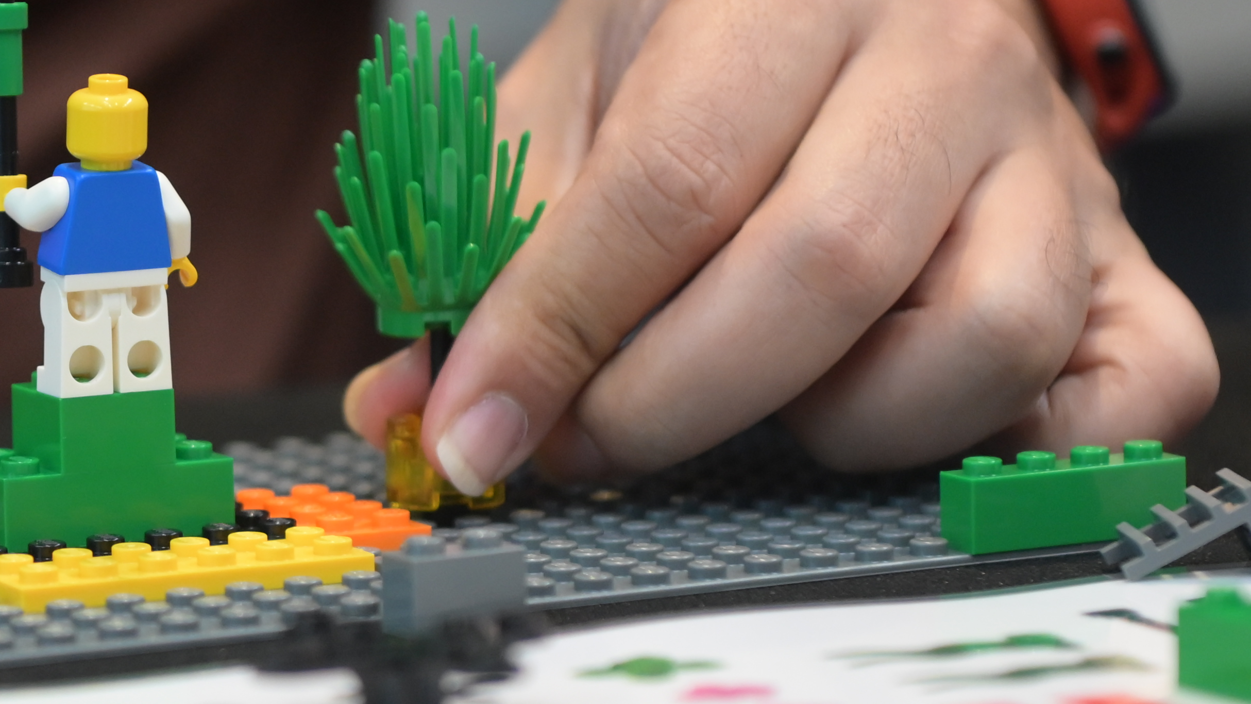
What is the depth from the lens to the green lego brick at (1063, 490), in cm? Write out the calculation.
Edge pixels: (939, 509), (1187, 484)
Physical size across the view ≈ 3.2 cm
Apparent size = √((1187 − 939)² + (509 − 484)²) = 249 px
Focal length ≈ 6060 px
Depth = focal length × physical size ÷ apparent size = 6060 × 3.2 ÷ 249 = 77.9 cm
